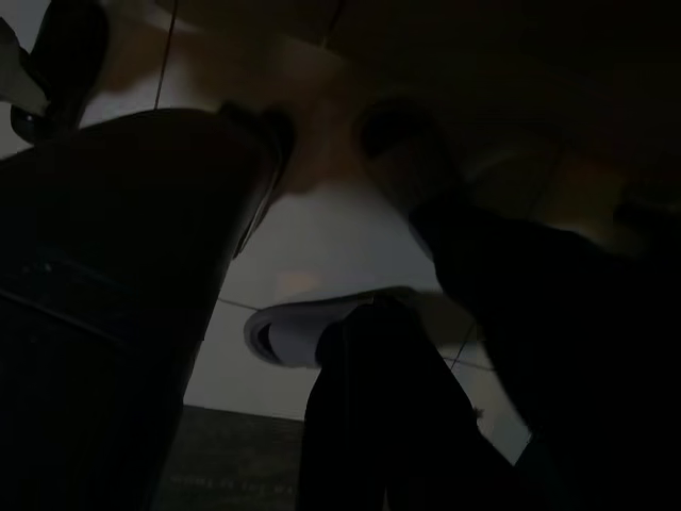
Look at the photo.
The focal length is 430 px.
### Determine the distance from the surface at (372, 89) to the surface at (320, 235).
A: 11.6 inches B: 25.3 inches C: 7.8 inches D: 17.1 inches
C

### Is the distance from the camera to the surface at (254, 322) greater than the distance to the surface at (333, 67)?
A: No B: Yes
B

### Need depth of the surface at (372, 89) from the camera.
A: 20.5 inches B: 10.5 inches
A

### what depth is the surface at (347, 143) at
A: 4.1 inches B: 12.4 inches C: 21.5 inches D: 7.1 inches
C

### How far does the surface at (389, 198) lie from the point of view of this shot?
A: 5.6 inches B: 2.8 inches C: 22.4 inches D: 11.2 inches
C

### the depth at the surface at (320, 235)?
A: 46.4 inches B: 11.7 inches C: 23.3 inches
C

### depth of the surface at (288, 168)
A: 86.8 inches B: 43.5 inches C: 21.8 inches D: 173.4 inches
C

